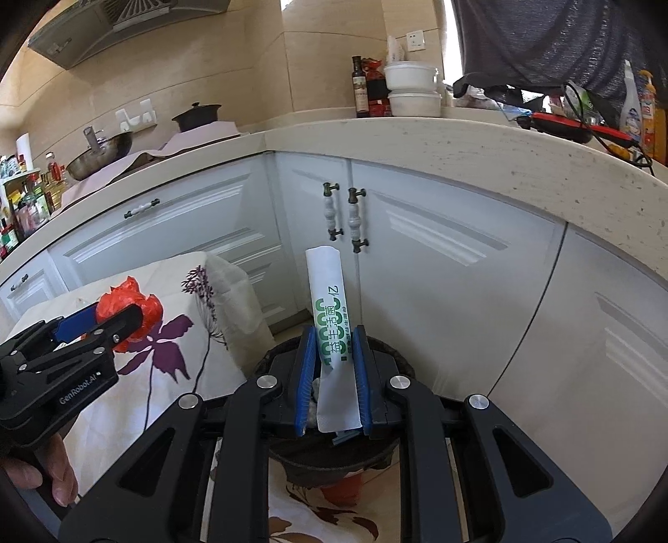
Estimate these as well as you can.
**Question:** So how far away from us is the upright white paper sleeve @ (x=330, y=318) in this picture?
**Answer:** 124 mm

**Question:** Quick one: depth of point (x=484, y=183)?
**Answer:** 194 mm

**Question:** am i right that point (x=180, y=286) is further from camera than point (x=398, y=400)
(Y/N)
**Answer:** Y

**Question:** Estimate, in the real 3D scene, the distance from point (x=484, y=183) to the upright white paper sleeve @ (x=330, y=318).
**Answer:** 184 mm

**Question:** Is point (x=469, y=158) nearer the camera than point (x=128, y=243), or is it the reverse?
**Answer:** point (x=469, y=158)

